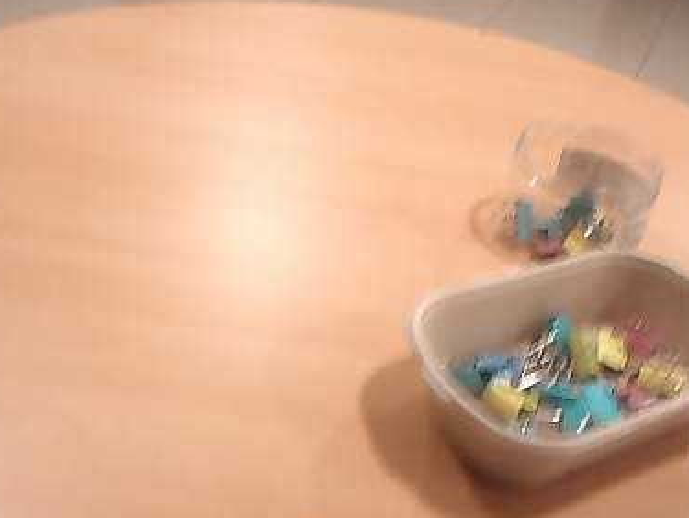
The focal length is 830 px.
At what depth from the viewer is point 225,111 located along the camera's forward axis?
2.216 ft

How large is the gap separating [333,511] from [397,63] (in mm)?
520

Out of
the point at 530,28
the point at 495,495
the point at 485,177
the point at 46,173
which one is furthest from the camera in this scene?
the point at 530,28

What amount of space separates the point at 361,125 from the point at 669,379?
1.071 feet

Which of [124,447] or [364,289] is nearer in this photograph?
[124,447]

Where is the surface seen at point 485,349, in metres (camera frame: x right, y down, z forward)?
(0.077, 0.050, 0.452)

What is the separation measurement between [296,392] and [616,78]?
0.545 metres

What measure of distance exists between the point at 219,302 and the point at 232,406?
0.271ft

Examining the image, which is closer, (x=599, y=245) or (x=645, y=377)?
(x=645, y=377)

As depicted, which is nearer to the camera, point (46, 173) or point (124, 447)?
point (124, 447)

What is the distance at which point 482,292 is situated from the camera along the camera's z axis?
437 millimetres

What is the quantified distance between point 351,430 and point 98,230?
21.9cm

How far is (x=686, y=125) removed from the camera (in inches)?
29.31

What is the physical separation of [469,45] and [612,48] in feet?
7.172

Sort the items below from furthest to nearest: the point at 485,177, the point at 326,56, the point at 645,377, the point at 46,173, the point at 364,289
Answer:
1. the point at 326,56
2. the point at 485,177
3. the point at 46,173
4. the point at 364,289
5. the point at 645,377

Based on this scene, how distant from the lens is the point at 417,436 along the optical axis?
416 millimetres

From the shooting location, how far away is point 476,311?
17.27 inches

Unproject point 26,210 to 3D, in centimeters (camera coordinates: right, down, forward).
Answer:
(-20.2, -3.1, 53.8)

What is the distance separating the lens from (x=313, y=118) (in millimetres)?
683

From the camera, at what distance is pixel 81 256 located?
50.5 centimetres

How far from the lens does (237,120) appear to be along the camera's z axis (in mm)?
666

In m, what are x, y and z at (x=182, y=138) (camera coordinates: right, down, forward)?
(-0.122, -0.091, 0.632)

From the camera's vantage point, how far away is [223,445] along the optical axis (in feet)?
1.310
